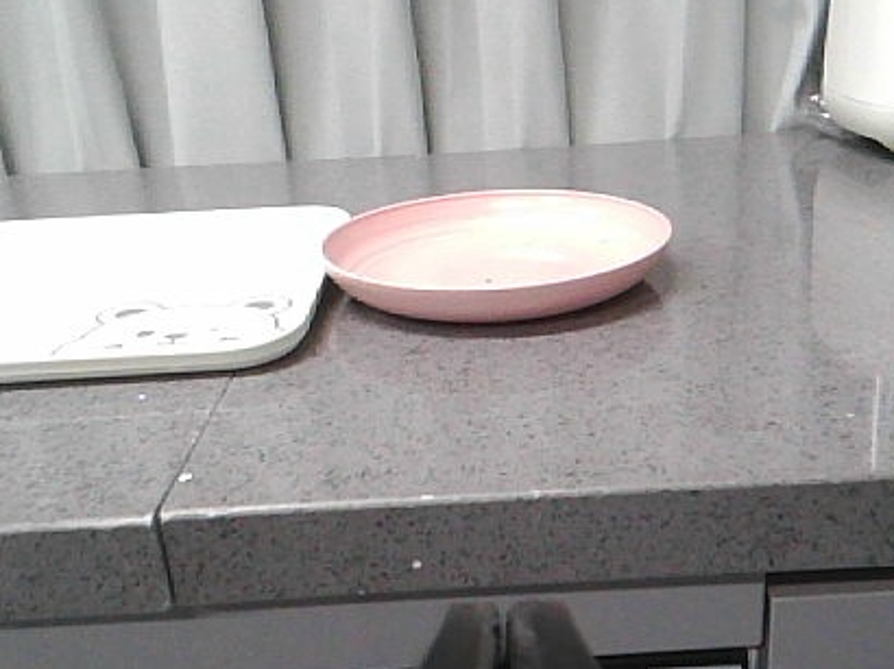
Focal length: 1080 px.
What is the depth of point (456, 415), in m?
0.45
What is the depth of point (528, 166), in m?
0.90
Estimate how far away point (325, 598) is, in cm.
42.2
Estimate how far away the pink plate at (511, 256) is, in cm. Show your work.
Physical span ≈ 18.8 cm
Opposite edges: (325, 256), (657, 256)
Span in pixels = 657 − 325 = 332 px
Depth = focal length × physical span / span in pixels = 1080 × 18.8 / 332 = 61.2 cm
